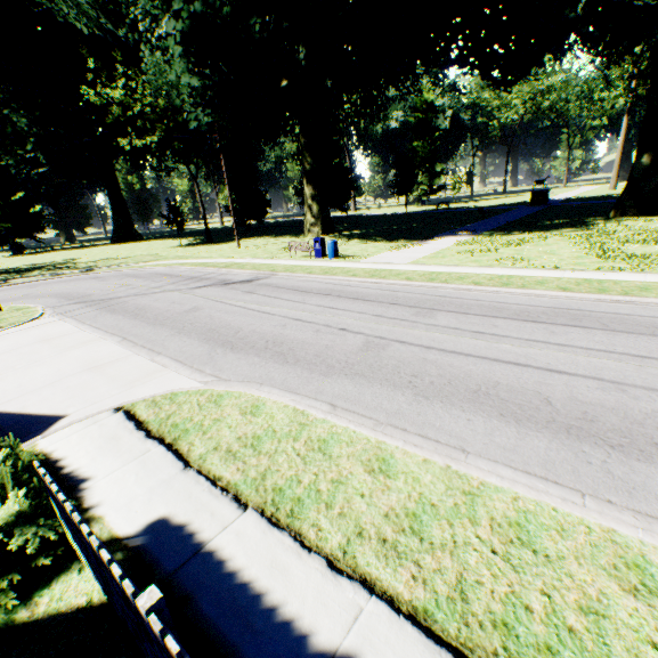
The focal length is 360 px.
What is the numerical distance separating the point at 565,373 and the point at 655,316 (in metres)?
4.36

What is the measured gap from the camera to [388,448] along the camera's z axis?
518 centimetres

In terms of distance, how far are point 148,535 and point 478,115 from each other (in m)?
94.4

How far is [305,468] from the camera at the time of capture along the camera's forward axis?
4.96 meters

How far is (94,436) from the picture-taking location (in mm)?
6175

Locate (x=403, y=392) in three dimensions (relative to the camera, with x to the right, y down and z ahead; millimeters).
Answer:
(1373, 1191, 6790)

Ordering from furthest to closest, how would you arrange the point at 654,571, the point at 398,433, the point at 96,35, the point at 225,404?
the point at 96,35 > the point at 225,404 > the point at 398,433 > the point at 654,571

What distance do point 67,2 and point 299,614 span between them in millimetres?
32974

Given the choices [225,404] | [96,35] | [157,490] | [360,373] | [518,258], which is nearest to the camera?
[157,490]

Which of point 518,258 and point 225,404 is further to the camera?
point 518,258

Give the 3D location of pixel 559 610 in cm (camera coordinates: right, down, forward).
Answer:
(193, 237, 305)

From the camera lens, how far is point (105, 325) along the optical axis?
12.9 m

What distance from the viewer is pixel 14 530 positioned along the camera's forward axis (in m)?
4.09

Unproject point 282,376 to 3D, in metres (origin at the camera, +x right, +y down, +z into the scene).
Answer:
(-1.01, 1.04, 7.84)

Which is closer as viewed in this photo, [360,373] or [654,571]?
[654,571]

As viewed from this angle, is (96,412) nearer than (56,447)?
No

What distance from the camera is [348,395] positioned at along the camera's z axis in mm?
6903

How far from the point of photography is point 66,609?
3.51 metres

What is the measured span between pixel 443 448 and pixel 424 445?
0.85 feet

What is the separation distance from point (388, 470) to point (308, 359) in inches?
163

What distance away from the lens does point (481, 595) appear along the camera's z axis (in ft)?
10.5

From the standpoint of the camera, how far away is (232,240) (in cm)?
4130

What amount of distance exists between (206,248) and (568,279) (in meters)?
31.2
